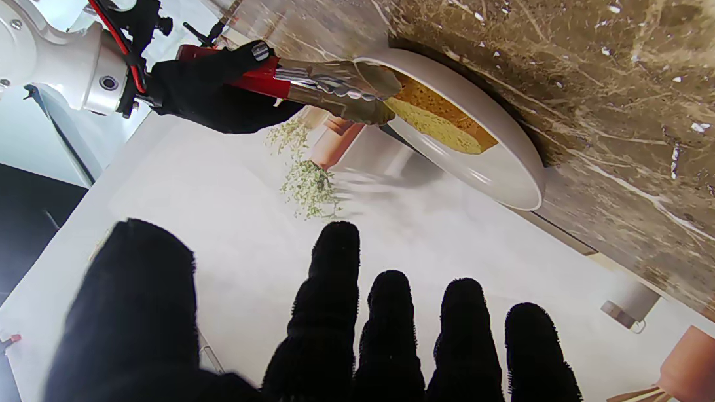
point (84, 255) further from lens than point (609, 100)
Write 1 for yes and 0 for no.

1

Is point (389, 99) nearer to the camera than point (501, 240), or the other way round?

point (389, 99)

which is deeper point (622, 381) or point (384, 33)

point (622, 381)

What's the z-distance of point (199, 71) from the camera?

about 35.4 centimeters

